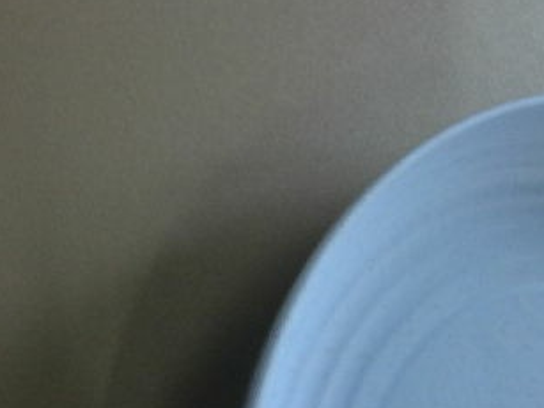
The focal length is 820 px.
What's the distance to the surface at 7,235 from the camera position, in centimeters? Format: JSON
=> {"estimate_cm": 18.5}
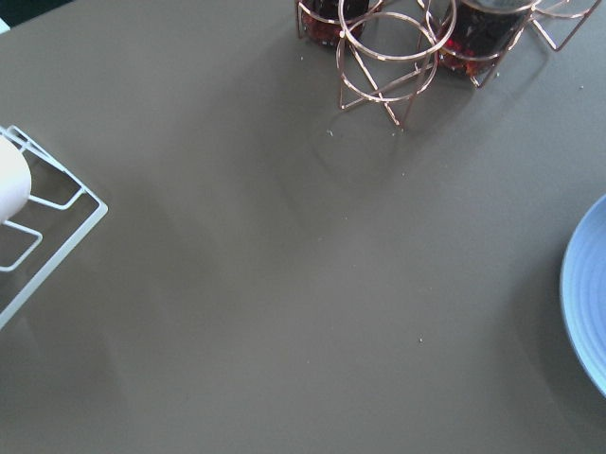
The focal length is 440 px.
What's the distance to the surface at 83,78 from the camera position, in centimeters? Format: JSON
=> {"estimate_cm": 45.4}
